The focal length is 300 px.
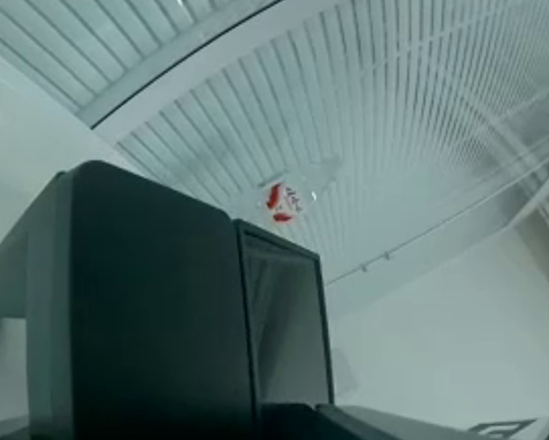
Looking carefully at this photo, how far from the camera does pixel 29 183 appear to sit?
6.13 inches

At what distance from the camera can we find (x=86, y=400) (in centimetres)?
5.3

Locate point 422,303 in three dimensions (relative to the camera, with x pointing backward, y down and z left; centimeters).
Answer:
(-220.3, 57.6, -110.7)

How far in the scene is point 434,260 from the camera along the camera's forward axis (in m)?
1.979

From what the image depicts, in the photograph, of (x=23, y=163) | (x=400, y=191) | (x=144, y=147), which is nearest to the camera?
(x=23, y=163)

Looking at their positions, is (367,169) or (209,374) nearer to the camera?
(209,374)

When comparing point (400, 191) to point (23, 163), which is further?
point (400, 191)

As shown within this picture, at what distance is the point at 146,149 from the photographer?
391mm

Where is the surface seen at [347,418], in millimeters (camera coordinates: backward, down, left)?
(-96, 67, -29)

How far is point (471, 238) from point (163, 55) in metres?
2.188

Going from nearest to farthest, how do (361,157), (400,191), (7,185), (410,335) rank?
(7,185), (361,157), (400,191), (410,335)

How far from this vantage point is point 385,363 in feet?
6.760

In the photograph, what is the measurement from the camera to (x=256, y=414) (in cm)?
9.5

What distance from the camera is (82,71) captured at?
0.270 meters

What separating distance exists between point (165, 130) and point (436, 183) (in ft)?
2.786

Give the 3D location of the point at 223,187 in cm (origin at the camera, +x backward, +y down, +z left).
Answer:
(-53.3, -5.8, 8.6)

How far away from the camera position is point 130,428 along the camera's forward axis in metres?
0.059

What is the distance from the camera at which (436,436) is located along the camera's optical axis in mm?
76

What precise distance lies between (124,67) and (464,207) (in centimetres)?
140.0

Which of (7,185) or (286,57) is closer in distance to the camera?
(7,185)

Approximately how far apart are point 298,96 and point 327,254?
2.192 feet

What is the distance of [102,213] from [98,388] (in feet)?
0.153

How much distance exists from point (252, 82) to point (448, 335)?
2.404 metres
